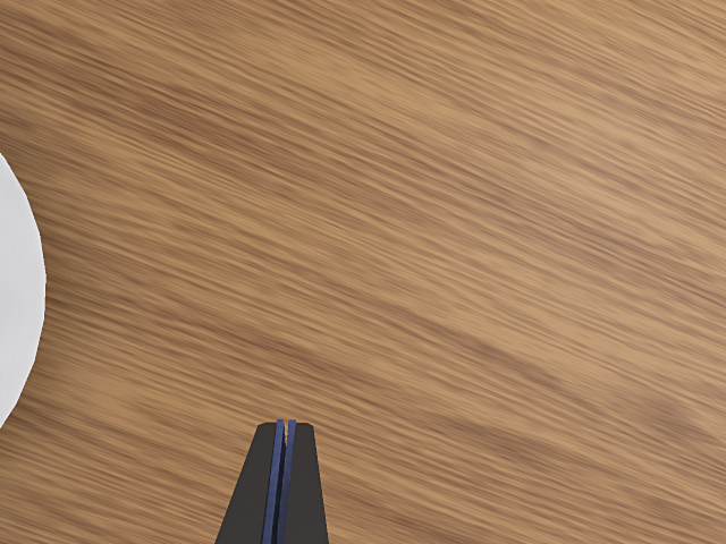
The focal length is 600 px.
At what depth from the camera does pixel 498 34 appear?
29.0 cm

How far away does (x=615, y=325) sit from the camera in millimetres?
283

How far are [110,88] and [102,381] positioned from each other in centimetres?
12.3

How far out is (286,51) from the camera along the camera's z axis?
10.70 inches

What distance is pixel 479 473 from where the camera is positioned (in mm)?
265

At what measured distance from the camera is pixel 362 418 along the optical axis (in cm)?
26.0

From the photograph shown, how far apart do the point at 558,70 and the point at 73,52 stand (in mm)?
222

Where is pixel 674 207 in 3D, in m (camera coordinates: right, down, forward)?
(0.153, -0.031, 0.295)

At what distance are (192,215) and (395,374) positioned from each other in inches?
4.38

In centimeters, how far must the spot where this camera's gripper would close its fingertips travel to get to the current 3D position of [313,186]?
16.2

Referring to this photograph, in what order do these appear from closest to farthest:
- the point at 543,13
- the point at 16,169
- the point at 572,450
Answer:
the point at 16,169, the point at 572,450, the point at 543,13

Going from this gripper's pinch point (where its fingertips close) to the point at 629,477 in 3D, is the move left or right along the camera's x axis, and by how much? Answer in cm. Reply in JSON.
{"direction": "right", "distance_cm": 13.7}

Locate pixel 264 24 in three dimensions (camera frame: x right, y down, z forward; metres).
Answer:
(-0.044, -0.112, 0.271)

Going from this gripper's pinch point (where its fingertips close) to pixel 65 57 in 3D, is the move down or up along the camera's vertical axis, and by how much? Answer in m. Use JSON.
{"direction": "up", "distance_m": 0.125}

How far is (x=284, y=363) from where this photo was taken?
25.7 centimetres

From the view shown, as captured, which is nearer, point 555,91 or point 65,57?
point 65,57

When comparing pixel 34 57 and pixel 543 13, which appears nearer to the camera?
pixel 34 57

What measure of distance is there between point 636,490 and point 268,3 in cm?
27.9

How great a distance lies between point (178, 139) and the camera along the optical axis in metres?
0.260

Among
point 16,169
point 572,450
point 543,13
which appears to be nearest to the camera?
point 16,169

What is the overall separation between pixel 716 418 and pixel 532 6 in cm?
21.7

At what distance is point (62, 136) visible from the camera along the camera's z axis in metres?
0.252

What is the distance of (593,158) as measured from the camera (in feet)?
0.954

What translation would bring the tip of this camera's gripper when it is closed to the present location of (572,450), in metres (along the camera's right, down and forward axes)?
(0.110, 0.048, 0.151)

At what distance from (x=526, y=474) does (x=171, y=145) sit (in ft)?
0.698

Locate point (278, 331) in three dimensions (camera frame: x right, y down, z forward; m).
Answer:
(-0.036, 0.026, 0.258)
